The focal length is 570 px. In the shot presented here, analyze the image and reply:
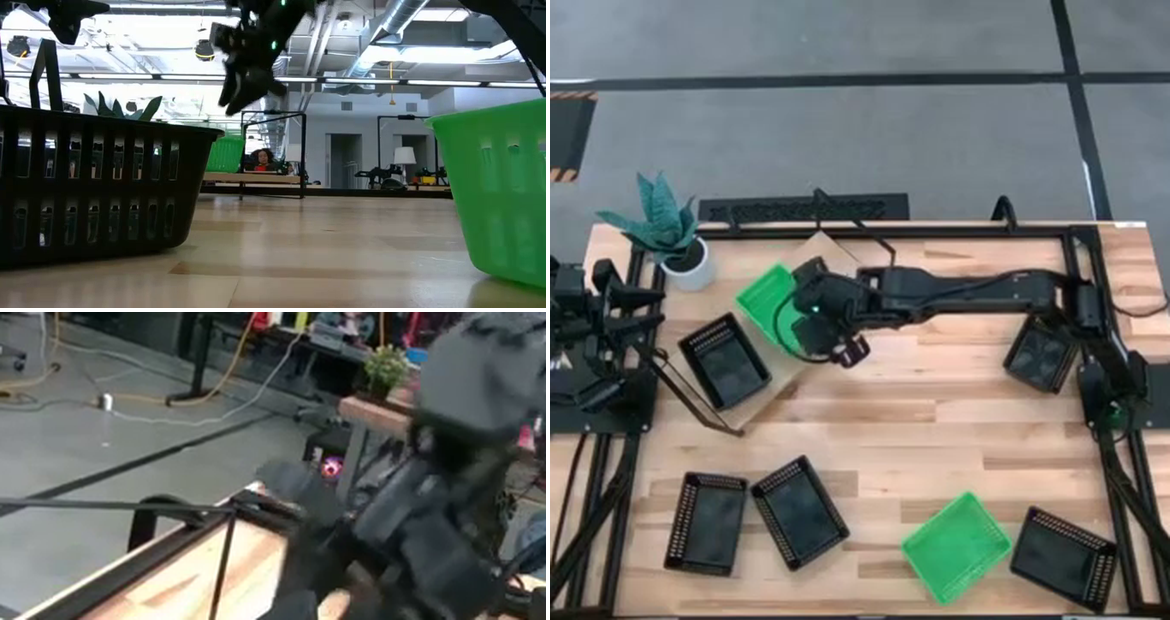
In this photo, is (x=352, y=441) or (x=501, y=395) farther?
(x=352, y=441)

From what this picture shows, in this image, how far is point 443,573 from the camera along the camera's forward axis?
0.980 feet

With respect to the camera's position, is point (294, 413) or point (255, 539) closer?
point (255, 539)

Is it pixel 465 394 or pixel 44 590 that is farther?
pixel 44 590

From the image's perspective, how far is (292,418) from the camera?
4447 mm

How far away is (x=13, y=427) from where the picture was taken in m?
3.41

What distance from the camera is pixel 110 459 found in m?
3.26

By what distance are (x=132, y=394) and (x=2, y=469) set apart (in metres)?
1.59

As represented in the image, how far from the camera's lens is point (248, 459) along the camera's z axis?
3682mm

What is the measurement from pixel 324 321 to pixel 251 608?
3129 mm

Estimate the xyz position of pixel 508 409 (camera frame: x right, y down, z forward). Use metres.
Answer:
(0.120, -0.029, 0.280)

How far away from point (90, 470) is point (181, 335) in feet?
7.28

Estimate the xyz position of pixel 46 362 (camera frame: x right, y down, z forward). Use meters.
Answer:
(-1.582, -0.724, 4.479)

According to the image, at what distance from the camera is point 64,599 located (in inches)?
23.88

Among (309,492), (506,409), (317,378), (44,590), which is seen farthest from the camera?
(317,378)

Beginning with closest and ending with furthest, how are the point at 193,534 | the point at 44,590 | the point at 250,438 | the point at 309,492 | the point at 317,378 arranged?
the point at 309,492 < the point at 193,534 < the point at 44,590 < the point at 317,378 < the point at 250,438

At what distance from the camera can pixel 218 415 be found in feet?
14.23

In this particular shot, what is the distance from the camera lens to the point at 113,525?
2.58 meters

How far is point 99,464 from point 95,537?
78.0 cm

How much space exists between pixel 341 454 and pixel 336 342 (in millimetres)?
1085

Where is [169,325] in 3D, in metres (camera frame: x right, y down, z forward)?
(-0.827, -1.147, 5.041)

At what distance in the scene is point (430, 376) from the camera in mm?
300

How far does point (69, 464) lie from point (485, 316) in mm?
2986
